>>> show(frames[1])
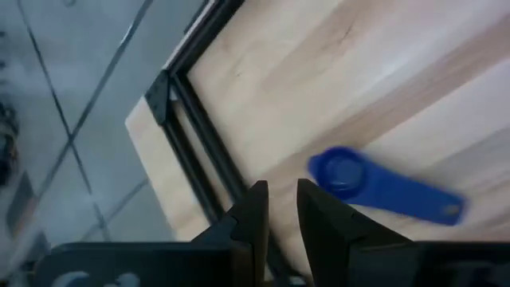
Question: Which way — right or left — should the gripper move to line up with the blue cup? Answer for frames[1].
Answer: right

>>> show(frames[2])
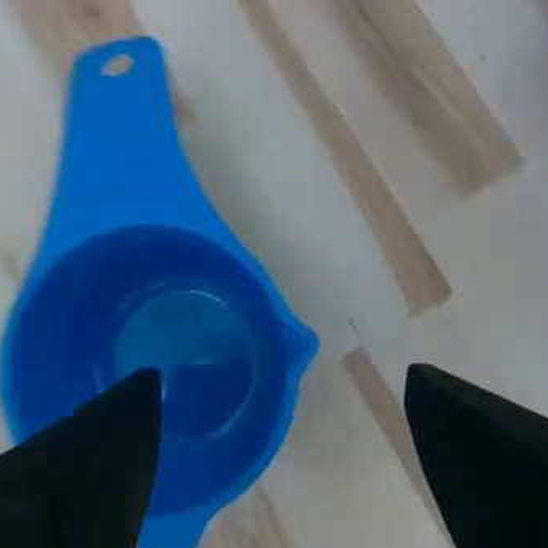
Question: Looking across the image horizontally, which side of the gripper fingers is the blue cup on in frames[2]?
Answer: left

